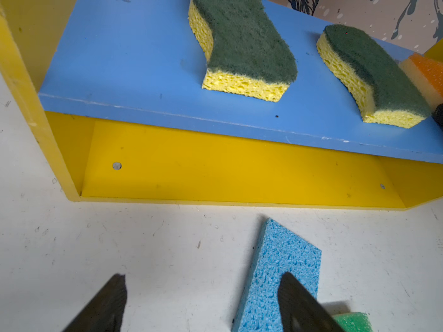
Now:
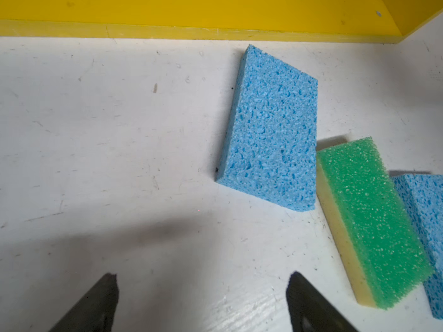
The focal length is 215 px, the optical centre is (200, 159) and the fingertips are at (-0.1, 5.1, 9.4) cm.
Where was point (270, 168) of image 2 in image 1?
[274, 331]
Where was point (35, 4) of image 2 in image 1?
[139, 186]
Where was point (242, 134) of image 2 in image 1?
[256, 297]
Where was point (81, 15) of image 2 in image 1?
[163, 193]
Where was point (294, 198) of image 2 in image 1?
out of view
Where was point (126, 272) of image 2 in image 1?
out of view
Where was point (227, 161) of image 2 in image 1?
[241, 320]
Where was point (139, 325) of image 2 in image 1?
out of view
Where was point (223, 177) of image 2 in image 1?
out of view
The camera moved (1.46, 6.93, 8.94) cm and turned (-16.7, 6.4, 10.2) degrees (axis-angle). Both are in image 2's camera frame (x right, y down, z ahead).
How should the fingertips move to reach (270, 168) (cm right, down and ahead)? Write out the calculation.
Match in image 1: (274, 331)
Lens distortion: small, but non-square pixels can throw off triangulation
Depth ~ 16.0 cm
Right of the camera = (x - centre x) * depth / focal length = (270 - 200) * 16.0 / 215 = 5.2 cm
Down from the camera = (y - centre y) * depth / focal length = (168 - 159) * 16.0 / 215 = 0.7 cm
Offset = (right, down, depth) - fingertips = (5.2, 0.7, 16.0) - (-0.1, 5.1, 9.4) = (5.3, -4.4, 6.6) cm
Would the fingertips close on that exact spot? no
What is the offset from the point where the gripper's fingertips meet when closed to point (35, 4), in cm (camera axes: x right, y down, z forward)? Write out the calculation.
Match in image 1: (139, 186)
Lens distortion: small, but non-square pixels can throw off triangulation
Depth ~ 14.2 cm
Right of the camera ~ -11.0 cm
Down from the camera ~ -9.6 cm
Offset = (right, down, depth) - fingertips = (-11.0, -9.6, 14.2) - (-0.1, 5.1, 9.4) = (-10.9, -14.7, 4.8) cm
Would the fingertips close on that exact spot? no
